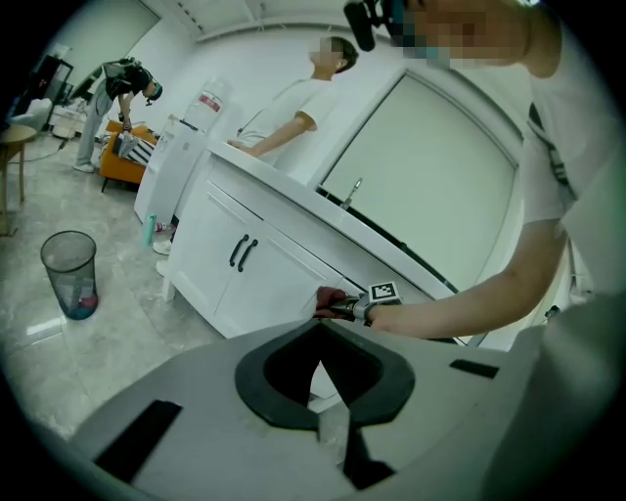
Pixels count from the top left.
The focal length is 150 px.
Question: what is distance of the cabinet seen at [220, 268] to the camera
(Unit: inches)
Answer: 18.1

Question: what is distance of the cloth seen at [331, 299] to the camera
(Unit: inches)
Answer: 15.7

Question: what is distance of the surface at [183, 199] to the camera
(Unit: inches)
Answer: 38.6

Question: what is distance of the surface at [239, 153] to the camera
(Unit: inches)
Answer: 14.7

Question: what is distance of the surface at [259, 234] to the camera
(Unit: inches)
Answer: 16.8

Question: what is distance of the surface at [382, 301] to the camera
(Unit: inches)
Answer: 11.6

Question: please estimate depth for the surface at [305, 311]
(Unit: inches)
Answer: 17.0

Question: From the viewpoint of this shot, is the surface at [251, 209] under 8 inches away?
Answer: no

